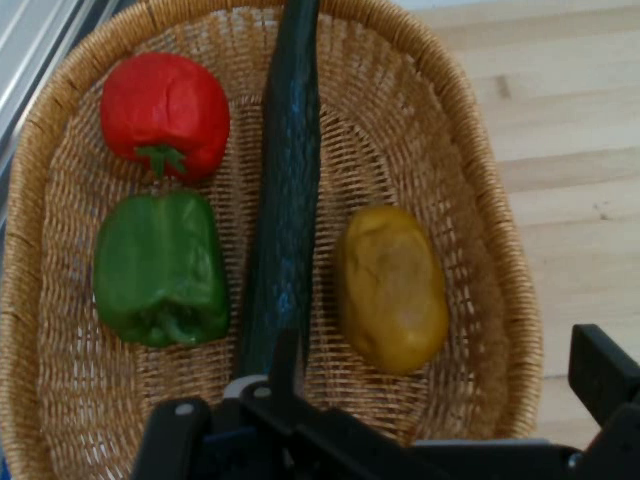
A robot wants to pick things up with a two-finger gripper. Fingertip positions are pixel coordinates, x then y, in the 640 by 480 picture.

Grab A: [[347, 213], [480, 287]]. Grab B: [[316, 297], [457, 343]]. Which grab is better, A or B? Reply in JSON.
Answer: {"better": "B", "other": "blocked"}

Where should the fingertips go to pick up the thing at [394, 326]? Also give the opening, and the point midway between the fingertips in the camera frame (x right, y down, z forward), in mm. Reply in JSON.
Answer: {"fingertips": [[317, 297], [459, 293]], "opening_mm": 79, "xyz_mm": [38, 31, 338]}

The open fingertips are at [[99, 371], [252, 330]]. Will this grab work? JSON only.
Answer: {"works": false, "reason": "slips"}

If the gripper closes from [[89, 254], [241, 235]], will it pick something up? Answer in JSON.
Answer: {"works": true}

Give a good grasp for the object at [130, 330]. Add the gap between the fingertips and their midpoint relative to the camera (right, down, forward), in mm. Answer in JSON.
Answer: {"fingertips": [[87, 288], [243, 257]], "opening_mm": 89, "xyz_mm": [-88, 19, 346]}

